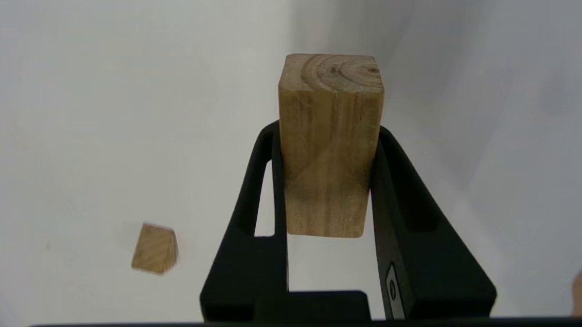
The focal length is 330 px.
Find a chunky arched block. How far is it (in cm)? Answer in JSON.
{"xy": [329, 147], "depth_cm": 10.1}
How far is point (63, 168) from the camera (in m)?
0.230
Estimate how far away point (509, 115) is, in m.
0.164
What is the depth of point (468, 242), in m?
0.222
